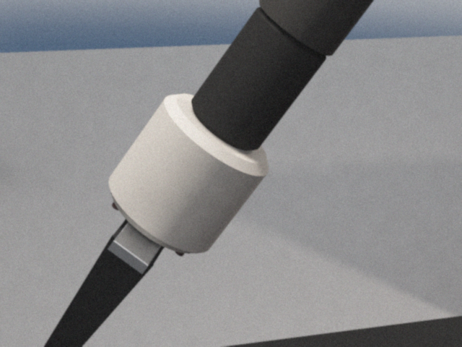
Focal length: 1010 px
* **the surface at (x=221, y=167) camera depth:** 0.47 m.
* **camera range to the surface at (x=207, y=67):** 4.68 m.
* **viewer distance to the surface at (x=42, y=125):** 3.82 m.
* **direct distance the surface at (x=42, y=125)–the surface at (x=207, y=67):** 1.10 m.
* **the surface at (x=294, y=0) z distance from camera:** 0.45 m.
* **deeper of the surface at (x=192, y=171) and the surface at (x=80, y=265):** The surface at (x=80, y=265).
